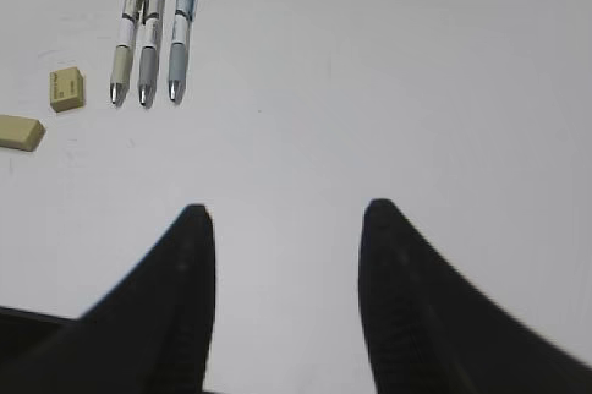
For this image, determine the depth of the erasers. I need it in cm. Reply in plain English.
The erasers sit 43.8 cm from the camera.
From this photo, how wide is one of the erasers in cm? Reply in plain English.
To grasp one of the erasers, the gripper must open about 2.3 cm.
